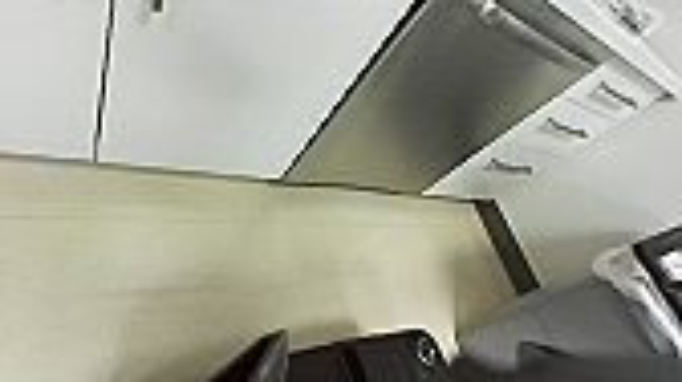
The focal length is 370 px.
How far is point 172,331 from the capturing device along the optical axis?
84.7 centimetres

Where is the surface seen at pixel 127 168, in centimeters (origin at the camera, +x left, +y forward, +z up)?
(57.0, 98.6, 6.0)

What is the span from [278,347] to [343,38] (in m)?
0.69

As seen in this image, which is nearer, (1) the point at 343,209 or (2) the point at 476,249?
(1) the point at 343,209

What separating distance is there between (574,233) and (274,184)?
1181 millimetres

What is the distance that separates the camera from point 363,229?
4.386 feet

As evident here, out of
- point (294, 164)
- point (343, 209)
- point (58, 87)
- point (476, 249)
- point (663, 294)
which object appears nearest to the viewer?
point (58, 87)

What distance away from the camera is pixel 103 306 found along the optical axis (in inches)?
31.68

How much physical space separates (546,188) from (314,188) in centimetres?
97.9

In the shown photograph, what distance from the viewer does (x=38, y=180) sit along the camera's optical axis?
85.4 centimetres

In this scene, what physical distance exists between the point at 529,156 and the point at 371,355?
40.66 inches

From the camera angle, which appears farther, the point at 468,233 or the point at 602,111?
the point at 468,233

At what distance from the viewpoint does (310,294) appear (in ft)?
3.54

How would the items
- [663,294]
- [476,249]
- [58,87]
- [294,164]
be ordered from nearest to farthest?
1. [58,87]
2. [663,294]
3. [294,164]
4. [476,249]

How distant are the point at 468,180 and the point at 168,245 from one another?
110.0 cm

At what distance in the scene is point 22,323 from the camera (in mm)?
728

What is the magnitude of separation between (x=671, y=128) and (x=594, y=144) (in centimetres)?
22.4

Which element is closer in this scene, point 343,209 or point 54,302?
point 54,302

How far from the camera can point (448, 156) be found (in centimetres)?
124.2

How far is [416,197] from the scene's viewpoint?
5.284 feet

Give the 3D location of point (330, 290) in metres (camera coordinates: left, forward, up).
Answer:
(0.030, 1.125, -0.303)

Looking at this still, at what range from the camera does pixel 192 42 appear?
2.149ft

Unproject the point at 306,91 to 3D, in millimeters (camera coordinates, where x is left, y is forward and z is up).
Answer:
(76, 818, 221)
